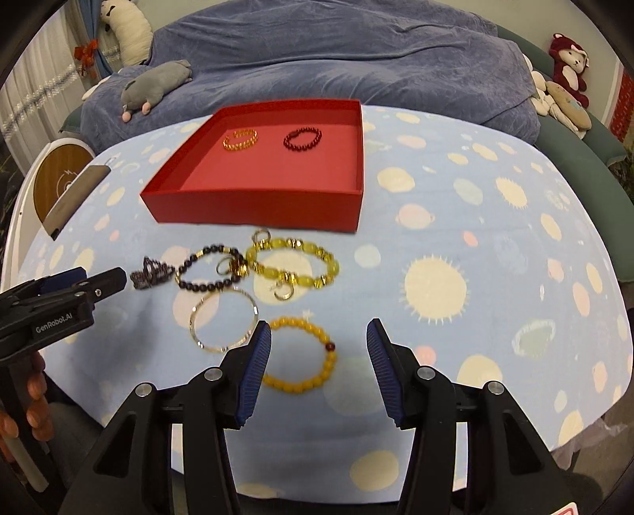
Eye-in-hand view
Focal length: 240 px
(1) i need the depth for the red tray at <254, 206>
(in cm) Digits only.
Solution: 21.8
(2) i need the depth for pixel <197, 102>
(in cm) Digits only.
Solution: 74.3
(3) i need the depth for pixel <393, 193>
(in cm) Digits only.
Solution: 26.7
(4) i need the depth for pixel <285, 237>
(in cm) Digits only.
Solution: 23.9
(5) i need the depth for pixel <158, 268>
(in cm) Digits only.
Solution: 20.7
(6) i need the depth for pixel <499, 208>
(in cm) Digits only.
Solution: 25.5
